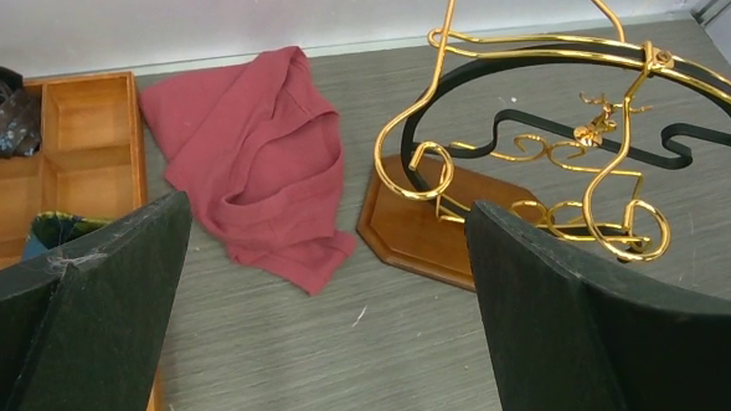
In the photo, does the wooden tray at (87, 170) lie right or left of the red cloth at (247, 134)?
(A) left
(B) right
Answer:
(A)
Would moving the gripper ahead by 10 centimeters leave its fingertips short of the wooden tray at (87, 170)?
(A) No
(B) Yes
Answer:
(B)
